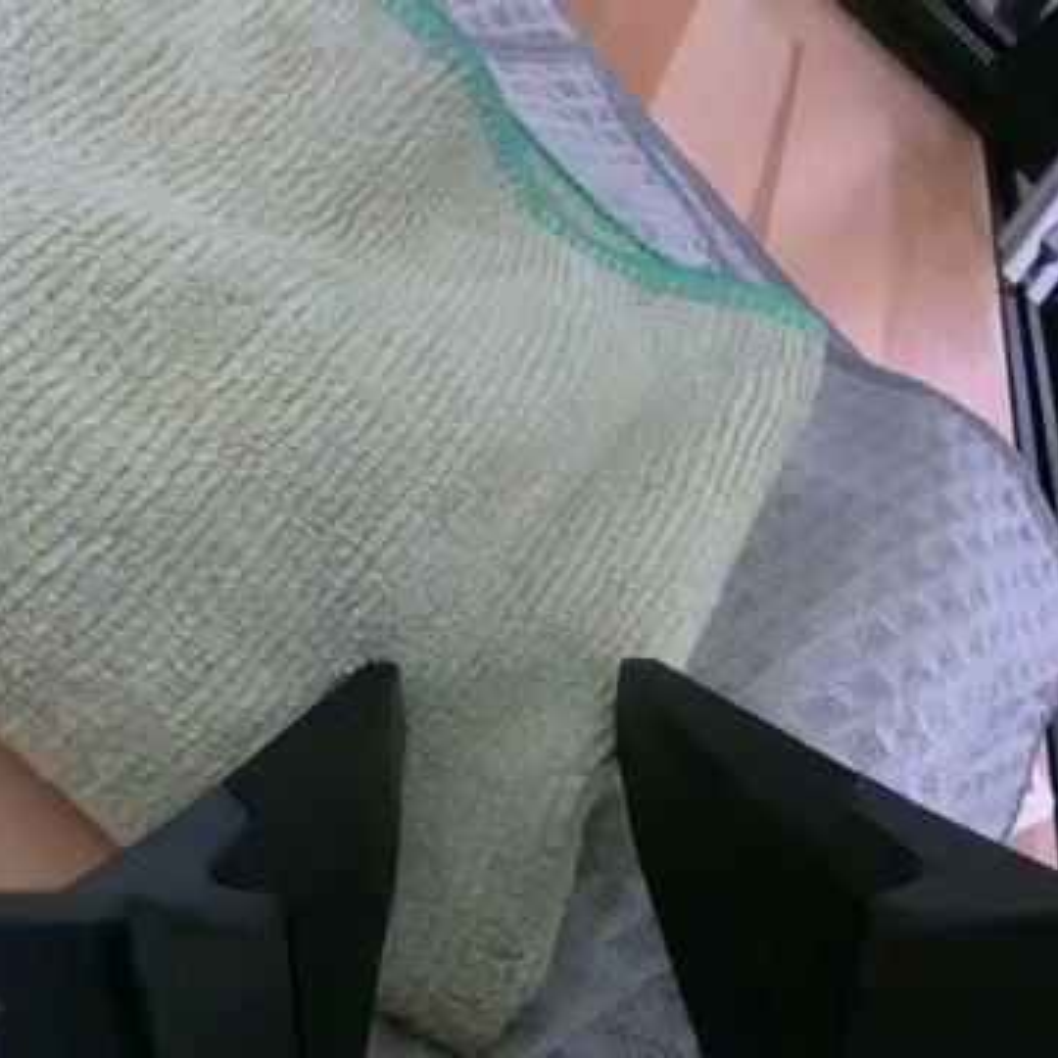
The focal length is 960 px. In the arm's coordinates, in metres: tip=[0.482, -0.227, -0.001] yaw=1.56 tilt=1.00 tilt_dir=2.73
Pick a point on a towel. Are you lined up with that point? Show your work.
Towel: at (116, 307)
Going straight down, the gripper lands at: (485, 713)
Gap right in the image ≈ -0.050 m
Gap up in the image ≈ 0.037 m
Image right, in the arm's axes = (cos(yaw), sin(yaw)) = (cos(1.56), sin(1.56)) = (0.011, 1.000)
Image up, in the arm's axes = (-sin(yaw), cos(yaw)) = (-1.000, 0.011)
Move = gap right × image right + gap up × image up = -0.050 × (0.011, 1.000) + 0.037 × (-1.000, 0.011) = (-0.038, -0.050) m
Goal = tip + move = (0.482, -0.227) + (-0.038, -0.050) = (0.444, -0.277) m
Length of the move = √((-0.038)² + (-0.050)²) = 0.063 m
Lined up (within 0.02 m)? 0.063 ≥ 0.02, so no
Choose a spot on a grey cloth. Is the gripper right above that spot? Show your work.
Grey cloth: at (891, 633)
Going straight down, the gripper lands at: (485, 713)
Gap right in the image ≈ 0.058 m
Gap up in the image ≈ 0.017 m
Image right, in the arm's axes = (cos(yaw), sin(yaw)) = (cos(1.56), sin(1.56)) = (0.011, 1.000)
Image up, in the arm's axes = (-sin(yaw), cos(yaw)) = (-1.000, 0.011)
Move = gap right × image right + gap up × image up = 0.058 × (0.011, 1.000) + 0.017 × (-1.000, 0.011) = (-0.016, 0.058) m
Goal = tip + move = (0.482, -0.227) + (-0.016, 0.058) = (0.466, -0.169) m
Length of the move = √((-0.016)² + 0.058²) = 0.060 m
Lined up (within 0.02 m)? 0.060 ≥ 0.02, so no
